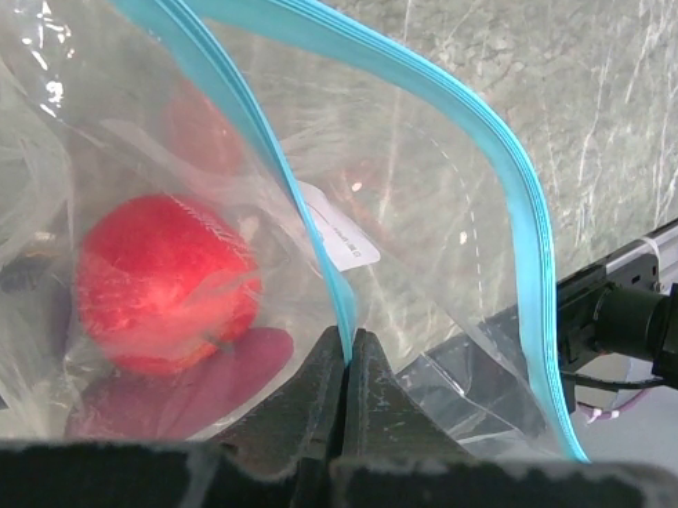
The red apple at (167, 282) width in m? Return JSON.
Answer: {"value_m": 0.072}
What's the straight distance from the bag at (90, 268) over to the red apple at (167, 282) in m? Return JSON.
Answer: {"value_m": 0.034}
